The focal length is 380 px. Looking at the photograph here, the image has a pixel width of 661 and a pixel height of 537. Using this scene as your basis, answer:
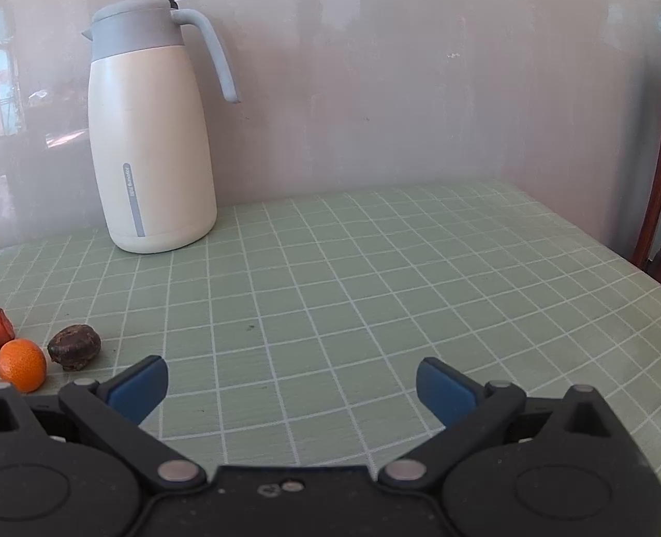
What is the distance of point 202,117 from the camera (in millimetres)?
362

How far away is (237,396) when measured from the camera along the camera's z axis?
22.2 centimetres

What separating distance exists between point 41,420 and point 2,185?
0.525 m

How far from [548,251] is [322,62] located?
1.174 feet

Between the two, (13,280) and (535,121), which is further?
(535,121)

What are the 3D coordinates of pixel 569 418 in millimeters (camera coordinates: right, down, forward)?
(55, 33, 71)

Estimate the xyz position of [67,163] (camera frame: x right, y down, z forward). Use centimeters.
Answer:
(-34.3, -14.0, 40.8)

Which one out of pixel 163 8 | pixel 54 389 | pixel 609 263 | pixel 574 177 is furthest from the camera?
pixel 574 177

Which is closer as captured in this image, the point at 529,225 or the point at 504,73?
the point at 529,225

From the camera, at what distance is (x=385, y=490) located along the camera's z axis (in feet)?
0.175

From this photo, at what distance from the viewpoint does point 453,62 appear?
0.492m

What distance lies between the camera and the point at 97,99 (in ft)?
0.995

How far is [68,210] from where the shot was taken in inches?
17.08

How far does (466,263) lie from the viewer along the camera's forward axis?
361 mm

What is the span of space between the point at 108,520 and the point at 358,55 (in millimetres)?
530

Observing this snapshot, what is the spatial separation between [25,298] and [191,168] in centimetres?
22.2

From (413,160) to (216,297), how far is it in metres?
0.370

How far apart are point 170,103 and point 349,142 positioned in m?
0.258

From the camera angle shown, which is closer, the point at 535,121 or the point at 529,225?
the point at 529,225

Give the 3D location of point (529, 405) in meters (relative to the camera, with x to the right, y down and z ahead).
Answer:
(0.049, 0.033, 0.081)

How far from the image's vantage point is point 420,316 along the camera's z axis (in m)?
0.290

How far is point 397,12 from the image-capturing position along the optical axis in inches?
17.22

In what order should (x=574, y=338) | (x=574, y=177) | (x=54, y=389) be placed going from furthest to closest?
(x=574, y=177)
(x=574, y=338)
(x=54, y=389)
